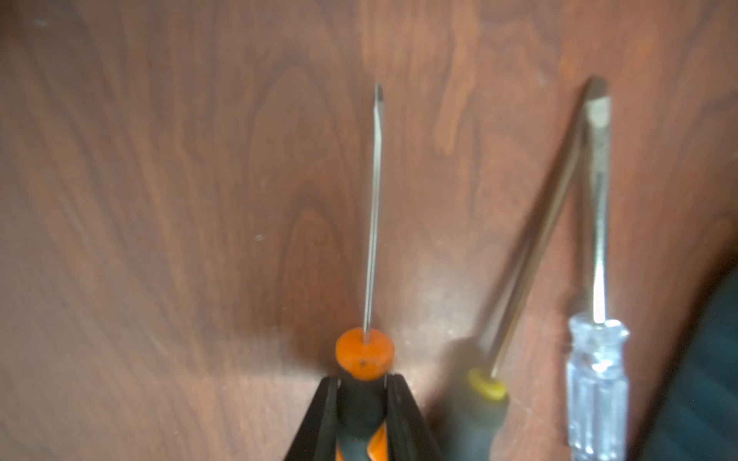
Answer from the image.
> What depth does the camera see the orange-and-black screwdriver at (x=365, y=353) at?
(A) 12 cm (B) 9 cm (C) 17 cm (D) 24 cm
(B) 9 cm
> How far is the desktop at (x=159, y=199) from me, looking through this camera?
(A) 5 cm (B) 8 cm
(B) 8 cm
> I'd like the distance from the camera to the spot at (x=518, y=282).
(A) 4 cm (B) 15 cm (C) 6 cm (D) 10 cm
(D) 10 cm
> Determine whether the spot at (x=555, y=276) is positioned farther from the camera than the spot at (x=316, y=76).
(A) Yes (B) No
(A) Yes
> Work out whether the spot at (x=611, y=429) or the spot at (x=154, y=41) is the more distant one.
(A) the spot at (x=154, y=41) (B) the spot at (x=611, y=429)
(B) the spot at (x=611, y=429)
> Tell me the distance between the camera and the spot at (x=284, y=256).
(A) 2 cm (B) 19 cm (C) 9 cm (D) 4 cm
(C) 9 cm
